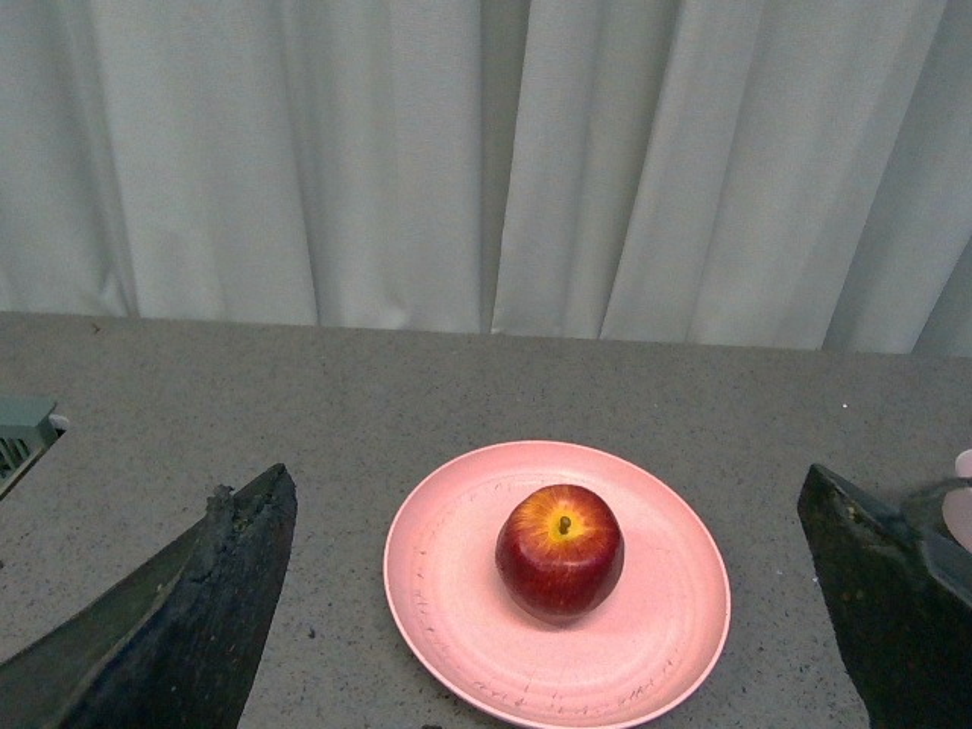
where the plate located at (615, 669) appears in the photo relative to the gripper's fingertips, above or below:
below
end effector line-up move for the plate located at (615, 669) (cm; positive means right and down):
(7.0, 27.1)
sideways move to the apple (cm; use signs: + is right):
3.6
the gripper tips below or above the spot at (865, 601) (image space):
above
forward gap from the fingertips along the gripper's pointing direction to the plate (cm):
14.8
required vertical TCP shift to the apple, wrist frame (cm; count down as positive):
19.7
